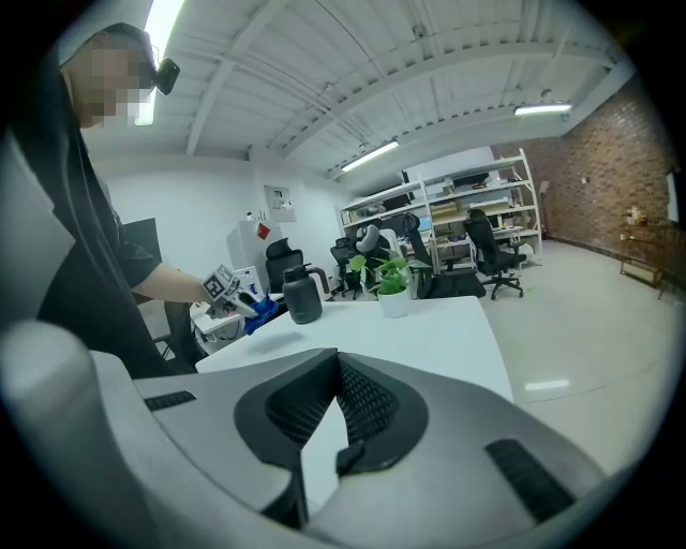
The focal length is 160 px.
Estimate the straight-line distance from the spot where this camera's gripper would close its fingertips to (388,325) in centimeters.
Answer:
39.4

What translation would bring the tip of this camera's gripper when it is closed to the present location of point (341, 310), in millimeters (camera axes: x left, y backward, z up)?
(-6, -552, -117)

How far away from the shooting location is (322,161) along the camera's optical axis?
10.147 ft

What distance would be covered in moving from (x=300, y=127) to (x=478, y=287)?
3.002 m

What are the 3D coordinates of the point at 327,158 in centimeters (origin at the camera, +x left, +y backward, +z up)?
(29.7, -301.8, 235.9)

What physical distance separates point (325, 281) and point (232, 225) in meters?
1.967

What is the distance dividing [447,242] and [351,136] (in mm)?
2574

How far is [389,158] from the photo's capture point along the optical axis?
128.36 inches

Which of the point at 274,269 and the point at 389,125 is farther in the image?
the point at 389,125

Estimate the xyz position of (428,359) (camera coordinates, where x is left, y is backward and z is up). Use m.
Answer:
(-0.175, -0.278, -0.182)

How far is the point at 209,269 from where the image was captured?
5.330 ft

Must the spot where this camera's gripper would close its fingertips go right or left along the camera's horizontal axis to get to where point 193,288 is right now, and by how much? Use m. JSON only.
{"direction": "left", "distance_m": 0.411}

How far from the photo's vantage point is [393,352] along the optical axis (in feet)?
1.098

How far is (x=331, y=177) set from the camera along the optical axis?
3.605 m

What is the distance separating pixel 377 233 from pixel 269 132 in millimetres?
2247

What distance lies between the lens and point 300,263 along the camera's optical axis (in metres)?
1.470

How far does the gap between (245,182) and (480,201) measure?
3871mm

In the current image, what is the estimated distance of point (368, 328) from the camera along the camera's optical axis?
468mm

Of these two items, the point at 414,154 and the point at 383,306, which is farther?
the point at 414,154

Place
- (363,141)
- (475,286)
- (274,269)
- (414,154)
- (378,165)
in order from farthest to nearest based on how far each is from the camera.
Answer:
1. (378,165)
2. (414,154)
3. (363,141)
4. (274,269)
5. (475,286)

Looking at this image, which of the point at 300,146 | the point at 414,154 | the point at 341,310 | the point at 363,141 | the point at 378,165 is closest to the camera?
the point at 341,310

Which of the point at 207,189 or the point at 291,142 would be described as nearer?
the point at 207,189

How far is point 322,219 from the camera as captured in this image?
10.866 ft

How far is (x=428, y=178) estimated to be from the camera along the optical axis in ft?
8.103

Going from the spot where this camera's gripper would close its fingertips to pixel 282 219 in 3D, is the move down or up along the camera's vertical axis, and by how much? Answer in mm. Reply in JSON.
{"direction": "up", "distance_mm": 825}

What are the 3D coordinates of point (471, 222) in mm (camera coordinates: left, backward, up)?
(-1472, -1506, 534)

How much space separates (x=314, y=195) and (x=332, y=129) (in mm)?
1366
